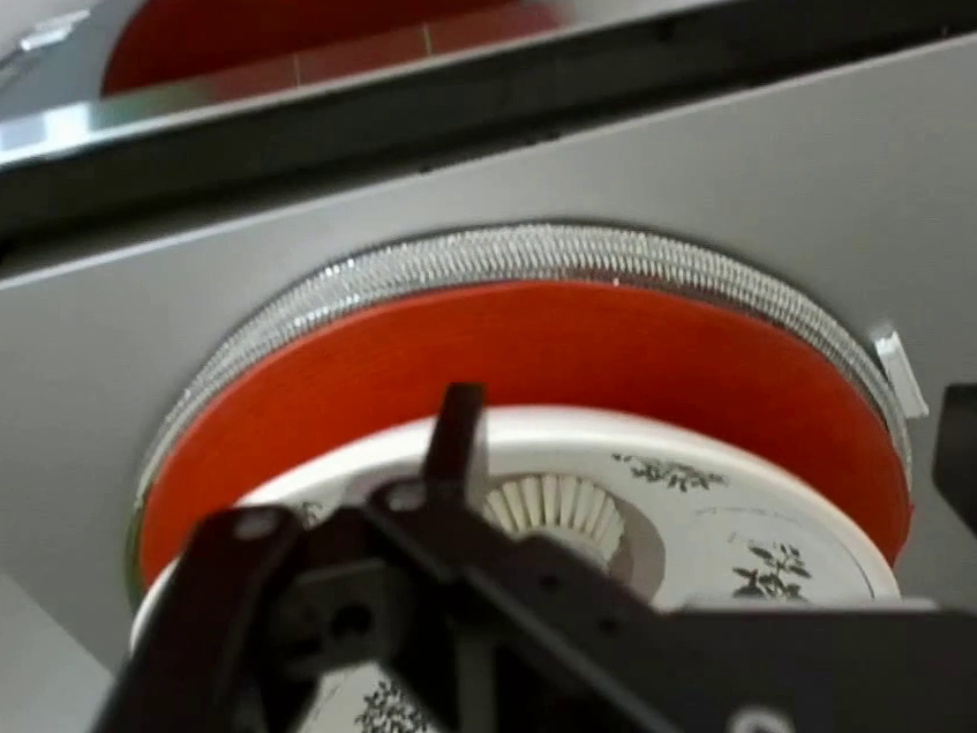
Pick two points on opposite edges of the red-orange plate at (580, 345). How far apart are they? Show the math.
Actual size ≈ 31.5 cm
Opposite edges: (163, 416), (887, 386)
Apparent size = √((887 - 163)² + (416 - 386)²) = 725 px
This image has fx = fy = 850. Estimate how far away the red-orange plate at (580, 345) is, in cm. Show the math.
Distance from the camera = focal length · actual size / apparent size = 850 · 31.5 / 725 = 36.9 cm
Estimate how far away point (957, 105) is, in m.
0.308
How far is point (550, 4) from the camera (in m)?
0.302
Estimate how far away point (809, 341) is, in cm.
35.7
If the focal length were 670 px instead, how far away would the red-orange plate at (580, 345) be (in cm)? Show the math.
Distance from the camera = focal length · actual size / apparent size = 670 · 31.5 / 725 = 29.1 cm
